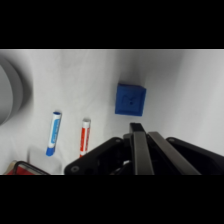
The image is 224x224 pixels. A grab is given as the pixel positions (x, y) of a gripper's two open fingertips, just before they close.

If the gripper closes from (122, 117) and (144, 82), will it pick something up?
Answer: Yes

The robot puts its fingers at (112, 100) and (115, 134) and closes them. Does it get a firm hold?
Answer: No

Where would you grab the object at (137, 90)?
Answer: [[110, 97], [146, 101]]

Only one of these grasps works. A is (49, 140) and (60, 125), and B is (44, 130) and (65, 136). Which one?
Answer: B

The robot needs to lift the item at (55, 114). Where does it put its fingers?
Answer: [[47, 132], [61, 136]]

